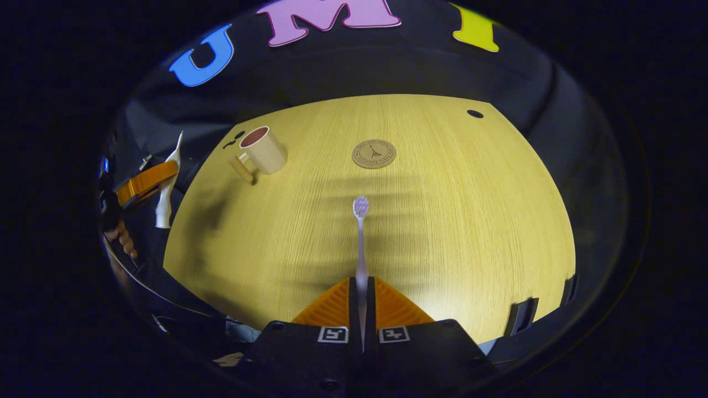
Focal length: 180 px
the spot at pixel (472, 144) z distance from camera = 31.9 cm
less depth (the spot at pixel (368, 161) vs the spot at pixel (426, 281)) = The spot at pixel (426, 281)
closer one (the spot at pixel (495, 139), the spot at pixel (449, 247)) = The spot at pixel (449, 247)
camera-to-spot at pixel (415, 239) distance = 24.0 cm
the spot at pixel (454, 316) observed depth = 16.5 cm
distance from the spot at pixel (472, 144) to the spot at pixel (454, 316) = 38.3 cm
